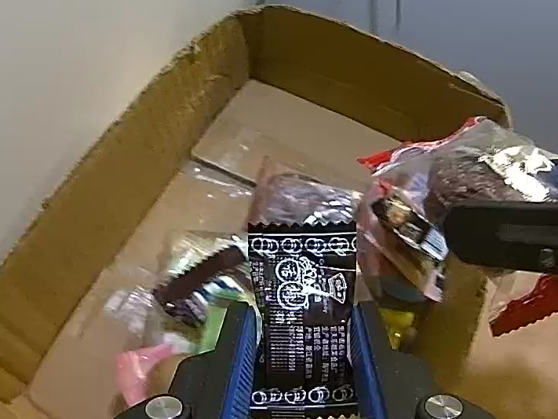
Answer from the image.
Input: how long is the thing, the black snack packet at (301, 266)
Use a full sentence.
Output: Judging from the image, the black snack packet at (301, 266) is about 49 millimeters long.
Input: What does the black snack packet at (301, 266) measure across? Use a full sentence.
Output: The breadth of the black snack packet at (301, 266) is about 21 millimeters.
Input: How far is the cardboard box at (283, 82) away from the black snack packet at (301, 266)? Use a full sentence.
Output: The direct distance between the cardboard box at (283, 82) and the black snack packet at (301, 266) works out to 208 millimeters.
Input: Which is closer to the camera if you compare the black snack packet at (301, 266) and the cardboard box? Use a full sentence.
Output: Comparing the black snack packet at (301, 266) and the cardboard box, the smaller distance from the camera belongs to the black snack packet.
